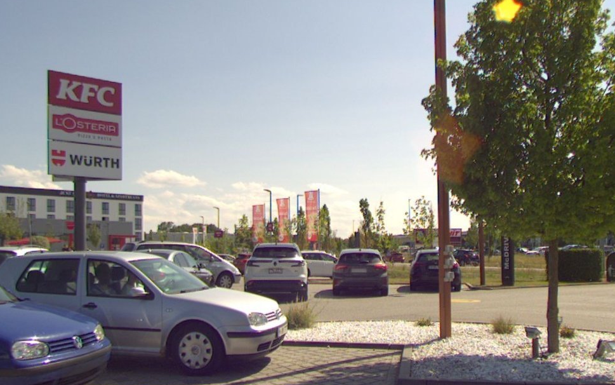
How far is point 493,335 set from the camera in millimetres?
9545

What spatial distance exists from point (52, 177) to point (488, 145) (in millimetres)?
69917

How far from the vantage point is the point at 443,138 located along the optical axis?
8.89 meters

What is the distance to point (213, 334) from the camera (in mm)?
7215

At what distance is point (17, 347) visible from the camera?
5.26 metres

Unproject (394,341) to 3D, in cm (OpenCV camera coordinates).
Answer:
(128, 211, 913)

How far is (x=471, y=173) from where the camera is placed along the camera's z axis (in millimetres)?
7986

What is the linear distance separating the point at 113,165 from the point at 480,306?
6002 centimetres

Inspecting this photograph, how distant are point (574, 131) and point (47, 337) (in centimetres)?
625

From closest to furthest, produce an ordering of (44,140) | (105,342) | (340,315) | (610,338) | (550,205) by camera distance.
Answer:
(105,342)
(550,205)
(610,338)
(340,315)
(44,140)

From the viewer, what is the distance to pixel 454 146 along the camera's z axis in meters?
7.83

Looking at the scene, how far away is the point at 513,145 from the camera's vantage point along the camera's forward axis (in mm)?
7558

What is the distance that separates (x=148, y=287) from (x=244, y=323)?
218 cm

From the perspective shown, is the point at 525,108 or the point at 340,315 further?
the point at 340,315

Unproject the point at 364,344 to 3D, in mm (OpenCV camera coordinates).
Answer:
(842, 2155, 9137)

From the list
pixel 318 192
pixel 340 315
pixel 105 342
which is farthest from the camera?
pixel 318 192

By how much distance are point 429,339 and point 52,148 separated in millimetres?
62871

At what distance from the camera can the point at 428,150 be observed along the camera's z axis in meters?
8.24

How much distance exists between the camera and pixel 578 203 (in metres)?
7.05

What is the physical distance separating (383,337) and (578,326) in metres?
3.55

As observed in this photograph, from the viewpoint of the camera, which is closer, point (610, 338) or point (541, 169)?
point (541, 169)

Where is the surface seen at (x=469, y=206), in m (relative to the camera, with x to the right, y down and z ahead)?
(2.10, 0.18, 8.20)

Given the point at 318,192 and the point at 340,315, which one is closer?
the point at 340,315
